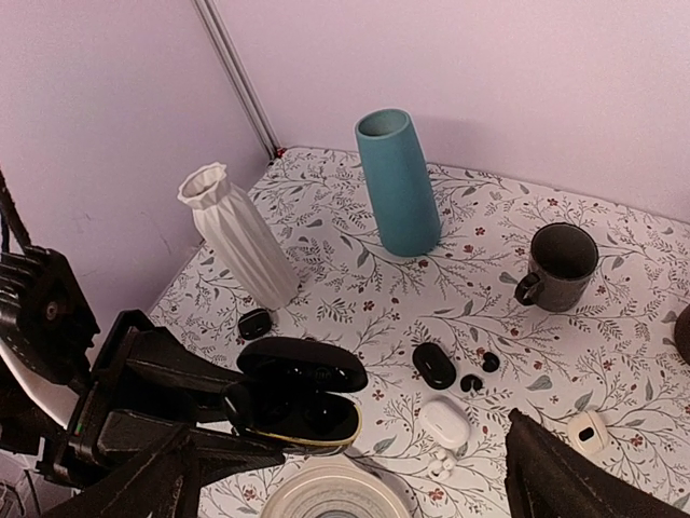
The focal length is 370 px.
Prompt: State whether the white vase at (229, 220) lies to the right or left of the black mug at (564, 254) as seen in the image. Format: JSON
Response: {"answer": "left"}

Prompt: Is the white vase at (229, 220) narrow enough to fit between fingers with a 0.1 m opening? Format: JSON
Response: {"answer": true}

